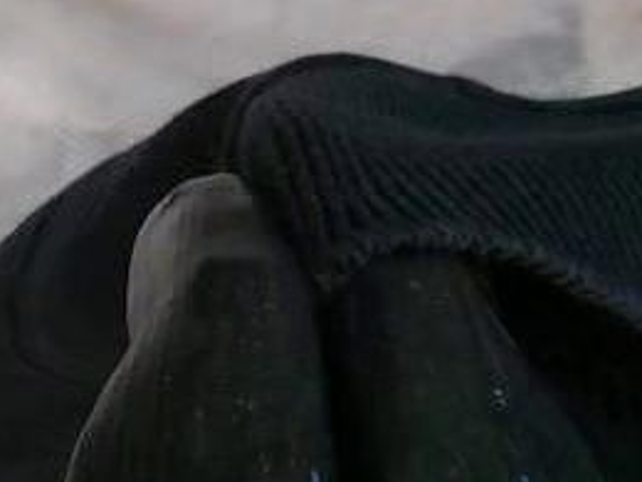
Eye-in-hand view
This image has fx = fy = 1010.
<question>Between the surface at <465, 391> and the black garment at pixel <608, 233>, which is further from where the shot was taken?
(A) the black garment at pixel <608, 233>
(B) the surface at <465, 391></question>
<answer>A</answer>
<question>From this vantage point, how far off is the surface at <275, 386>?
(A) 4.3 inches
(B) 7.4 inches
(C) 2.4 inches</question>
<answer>C</answer>
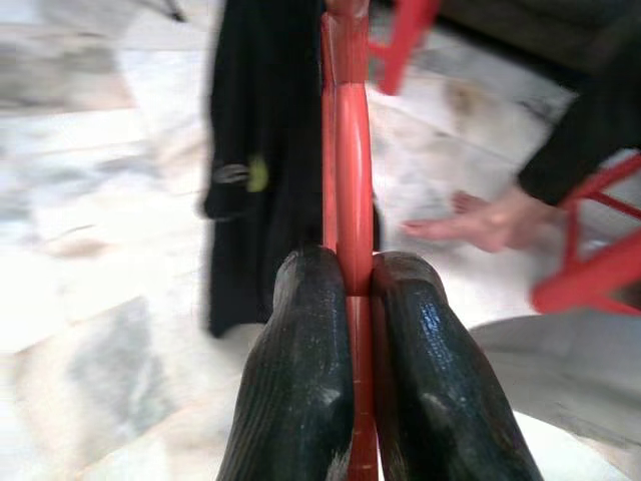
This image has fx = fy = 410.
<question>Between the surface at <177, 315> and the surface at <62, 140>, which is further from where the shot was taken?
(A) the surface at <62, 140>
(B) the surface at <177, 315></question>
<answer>A</answer>
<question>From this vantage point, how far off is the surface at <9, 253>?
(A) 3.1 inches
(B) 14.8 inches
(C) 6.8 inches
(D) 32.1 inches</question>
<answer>D</answer>
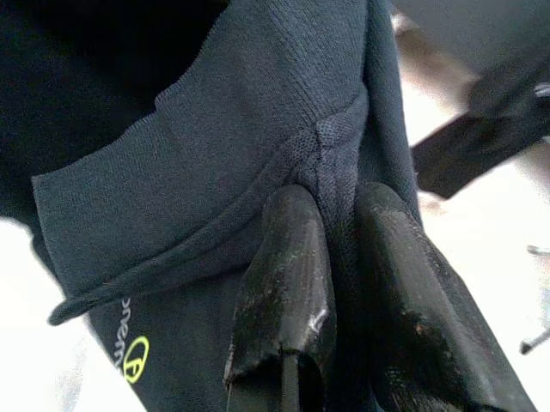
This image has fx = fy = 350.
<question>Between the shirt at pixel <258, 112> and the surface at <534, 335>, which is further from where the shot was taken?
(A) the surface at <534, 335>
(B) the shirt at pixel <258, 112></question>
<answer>A</answer>
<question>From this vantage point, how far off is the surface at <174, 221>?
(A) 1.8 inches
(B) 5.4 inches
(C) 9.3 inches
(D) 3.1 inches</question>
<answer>B</answer>
